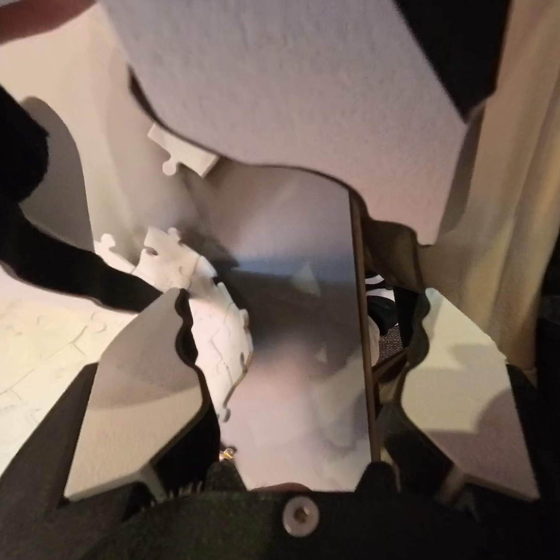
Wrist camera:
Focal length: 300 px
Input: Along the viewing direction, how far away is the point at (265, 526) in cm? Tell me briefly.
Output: Maybe 4.4 cm.
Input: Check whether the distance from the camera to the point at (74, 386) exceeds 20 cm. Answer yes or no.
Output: No
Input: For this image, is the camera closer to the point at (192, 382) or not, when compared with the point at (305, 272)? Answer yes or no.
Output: Yes
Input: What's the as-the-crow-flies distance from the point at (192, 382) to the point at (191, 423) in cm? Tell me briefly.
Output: Looks like 1.3 cm.
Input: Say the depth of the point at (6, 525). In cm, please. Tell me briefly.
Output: I'd estimate 5.1 cm.
